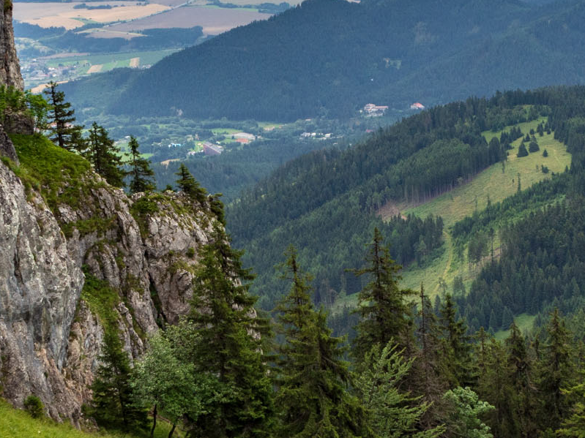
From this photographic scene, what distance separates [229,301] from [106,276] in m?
14.3

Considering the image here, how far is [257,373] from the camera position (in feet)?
136

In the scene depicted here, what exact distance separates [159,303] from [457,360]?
23943 mm

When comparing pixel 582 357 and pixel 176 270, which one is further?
pixel 176 270

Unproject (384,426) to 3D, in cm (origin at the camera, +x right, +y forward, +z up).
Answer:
(536, 4005, -1195)

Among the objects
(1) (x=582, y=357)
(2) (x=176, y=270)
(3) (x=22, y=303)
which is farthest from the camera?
(2) (x=176, y=270)

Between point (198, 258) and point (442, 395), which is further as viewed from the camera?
point (198, 258)

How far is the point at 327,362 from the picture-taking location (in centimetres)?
3747

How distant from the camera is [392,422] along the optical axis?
3996 cm

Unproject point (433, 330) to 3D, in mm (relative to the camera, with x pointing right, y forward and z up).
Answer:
(9925, 48450, -7792)

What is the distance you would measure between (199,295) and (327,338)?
8855mm

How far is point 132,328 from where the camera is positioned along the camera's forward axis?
2059 inches

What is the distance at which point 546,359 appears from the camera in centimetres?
4779

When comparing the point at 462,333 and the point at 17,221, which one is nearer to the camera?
the point at 17,221

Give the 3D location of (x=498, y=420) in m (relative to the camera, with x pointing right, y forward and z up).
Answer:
(14.76, 48.63, -14.35)

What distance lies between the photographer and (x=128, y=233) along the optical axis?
181 ft

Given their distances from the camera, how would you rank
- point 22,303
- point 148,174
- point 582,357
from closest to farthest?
point 22,303 < point 582,357 < point 148,174

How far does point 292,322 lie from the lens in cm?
3749

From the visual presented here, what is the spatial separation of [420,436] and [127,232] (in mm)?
27267

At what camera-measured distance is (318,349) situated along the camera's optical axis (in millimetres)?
36928

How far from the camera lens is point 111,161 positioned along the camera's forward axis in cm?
6434

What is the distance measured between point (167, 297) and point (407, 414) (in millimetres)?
25573

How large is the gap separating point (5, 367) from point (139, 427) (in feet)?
33.8
